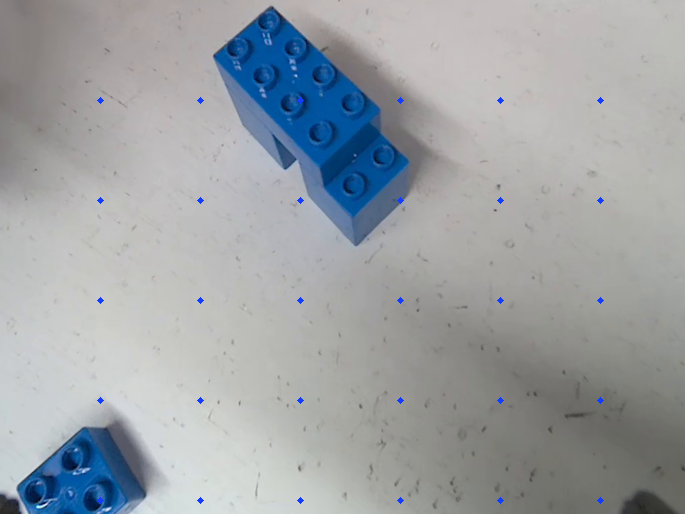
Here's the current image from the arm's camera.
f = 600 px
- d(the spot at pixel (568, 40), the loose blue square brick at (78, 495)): 279 millimetres
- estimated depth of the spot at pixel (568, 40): 286 millimetres
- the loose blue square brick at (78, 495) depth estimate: 228 millimetres
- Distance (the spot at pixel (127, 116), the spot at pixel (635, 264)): 240 millimetres
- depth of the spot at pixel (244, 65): 228 millimetres
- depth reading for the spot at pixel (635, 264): 258 millimetres
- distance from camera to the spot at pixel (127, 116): 289 millimetres
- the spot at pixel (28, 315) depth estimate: 267 millimetres
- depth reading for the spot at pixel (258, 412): 252 millimetres
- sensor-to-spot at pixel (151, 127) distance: 287 millimetres
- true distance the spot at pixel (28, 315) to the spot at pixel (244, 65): 144 millimetres
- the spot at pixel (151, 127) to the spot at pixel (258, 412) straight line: 136 millimetres
